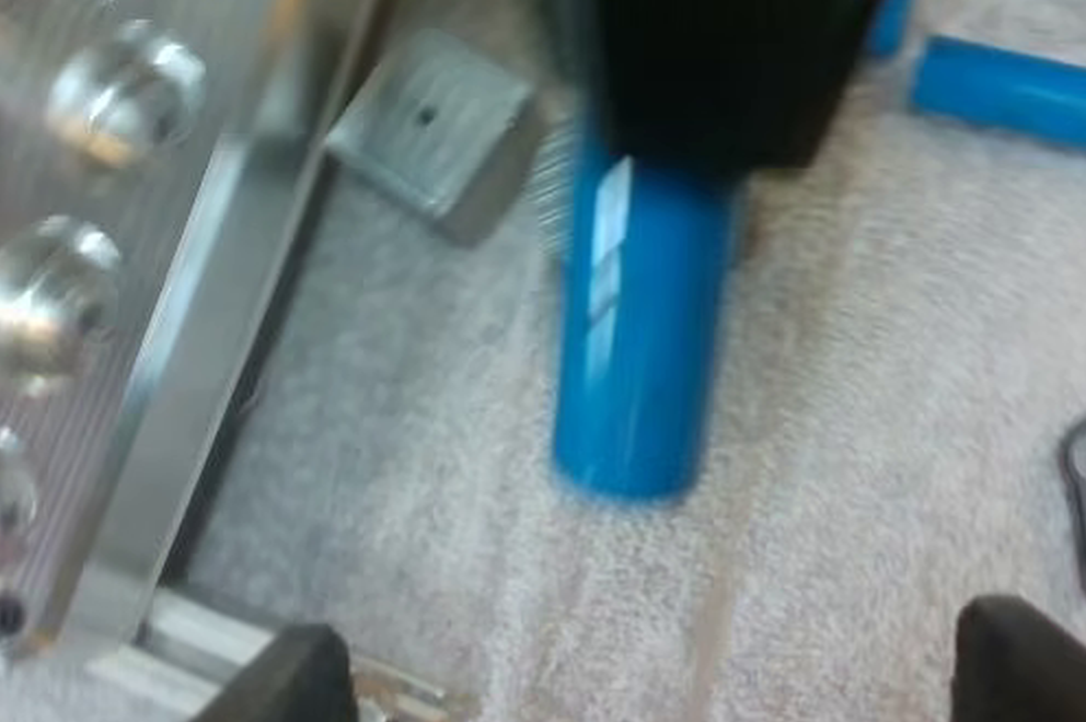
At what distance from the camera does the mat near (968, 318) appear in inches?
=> 12.4 inches
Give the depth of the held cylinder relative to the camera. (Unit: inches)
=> 5.3 inches
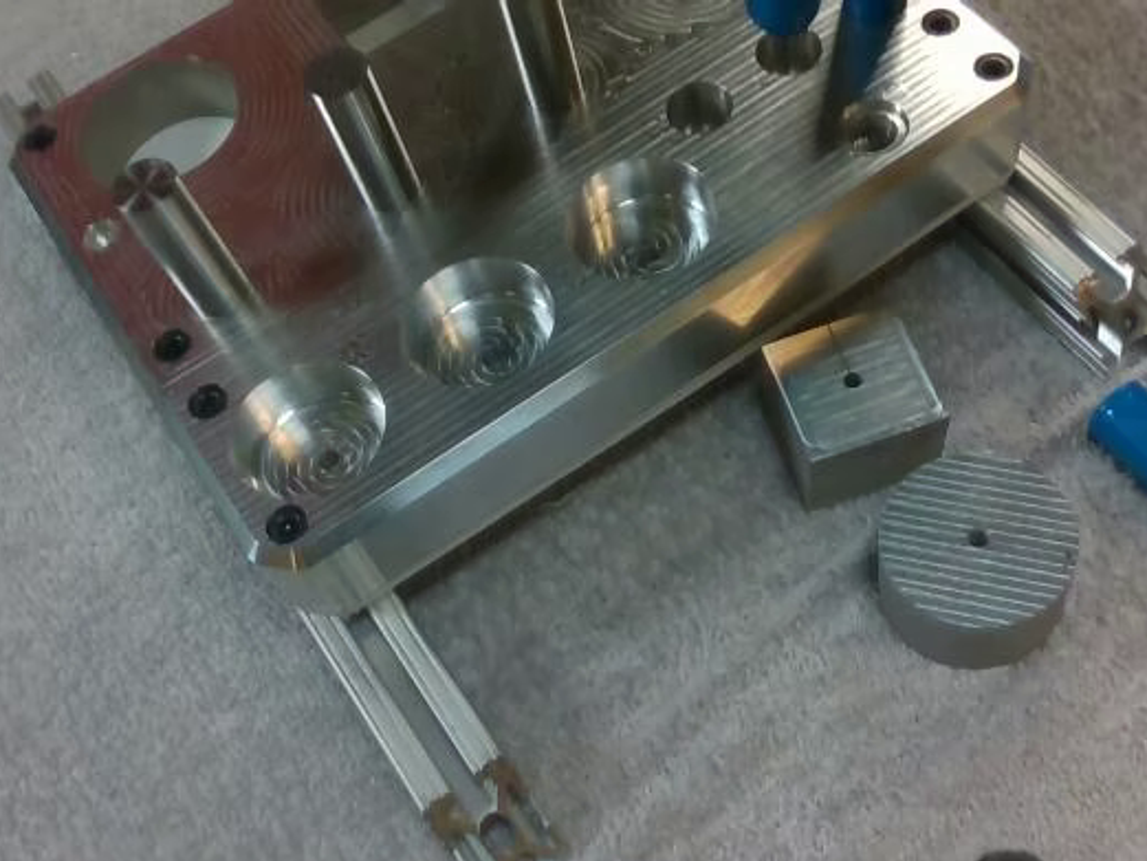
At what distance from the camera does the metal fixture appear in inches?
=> 14.0 inches
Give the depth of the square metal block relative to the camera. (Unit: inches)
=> 14.0 inches
